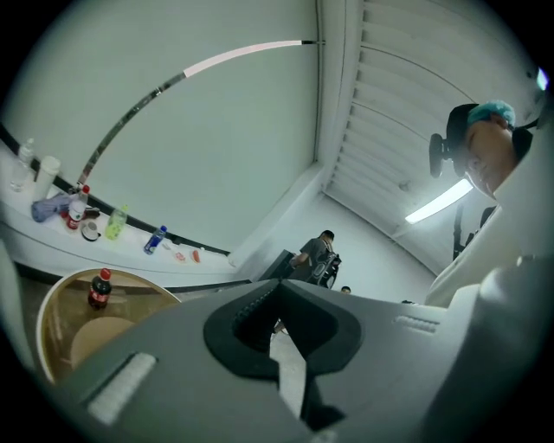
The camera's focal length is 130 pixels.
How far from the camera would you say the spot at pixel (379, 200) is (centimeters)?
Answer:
about 218.2 cm
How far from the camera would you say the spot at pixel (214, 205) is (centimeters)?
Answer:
about 104.5 cm
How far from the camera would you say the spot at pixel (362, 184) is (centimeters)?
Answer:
about 224.0 cm
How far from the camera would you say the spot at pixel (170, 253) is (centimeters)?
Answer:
about 78.6 cm
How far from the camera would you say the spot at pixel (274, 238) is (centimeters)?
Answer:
about 221.8 cm
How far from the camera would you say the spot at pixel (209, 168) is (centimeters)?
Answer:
about 81.1 cm
